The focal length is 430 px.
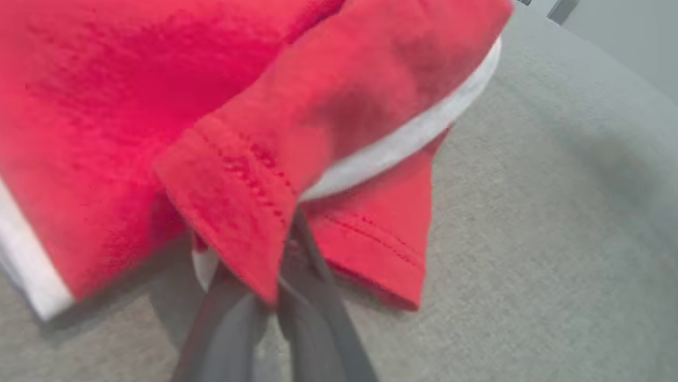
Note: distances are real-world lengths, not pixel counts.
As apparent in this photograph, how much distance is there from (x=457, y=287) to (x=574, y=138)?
0.178 metres

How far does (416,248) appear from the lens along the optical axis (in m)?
0.150

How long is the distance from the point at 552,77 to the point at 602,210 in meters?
0.142

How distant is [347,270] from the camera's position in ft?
0.422

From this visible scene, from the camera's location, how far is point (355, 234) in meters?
0.134

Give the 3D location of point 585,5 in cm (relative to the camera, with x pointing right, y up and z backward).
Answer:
(69.5, 52.7, -128.4)

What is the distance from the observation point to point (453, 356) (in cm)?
15.3

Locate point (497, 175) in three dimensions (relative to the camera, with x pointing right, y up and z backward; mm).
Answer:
(77, 8, -228)

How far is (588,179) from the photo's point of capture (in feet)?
0.886

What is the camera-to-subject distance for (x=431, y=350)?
150 mm

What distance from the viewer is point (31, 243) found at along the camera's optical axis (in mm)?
91

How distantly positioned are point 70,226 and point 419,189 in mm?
114

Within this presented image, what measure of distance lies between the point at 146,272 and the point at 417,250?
0.086 m

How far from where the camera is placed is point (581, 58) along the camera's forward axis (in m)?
0.422

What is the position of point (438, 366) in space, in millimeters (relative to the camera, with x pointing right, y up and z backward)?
(31, -56, -149)

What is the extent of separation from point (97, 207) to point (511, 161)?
209 mm

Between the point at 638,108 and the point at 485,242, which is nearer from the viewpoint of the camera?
the point at 485,242

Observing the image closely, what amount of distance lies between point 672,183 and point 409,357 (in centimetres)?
27.2

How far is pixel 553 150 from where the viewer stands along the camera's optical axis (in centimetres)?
27.3
